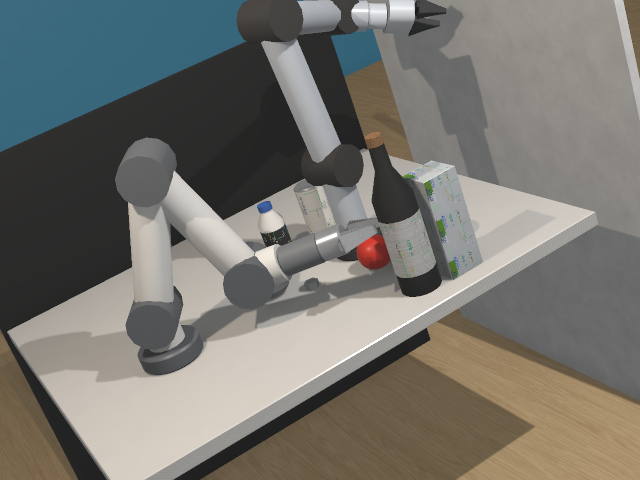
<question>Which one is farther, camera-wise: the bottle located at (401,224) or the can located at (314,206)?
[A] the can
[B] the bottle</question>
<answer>[A]</answer>
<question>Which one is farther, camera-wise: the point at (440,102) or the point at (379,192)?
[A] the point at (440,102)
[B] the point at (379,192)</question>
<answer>[A]</answer>
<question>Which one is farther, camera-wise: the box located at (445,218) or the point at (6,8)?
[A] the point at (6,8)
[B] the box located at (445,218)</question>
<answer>[A]</answer>
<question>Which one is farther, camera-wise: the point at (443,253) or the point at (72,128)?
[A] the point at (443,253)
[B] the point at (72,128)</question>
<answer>[B]</answer>
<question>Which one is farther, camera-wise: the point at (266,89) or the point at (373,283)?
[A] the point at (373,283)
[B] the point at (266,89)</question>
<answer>[B]</answer>
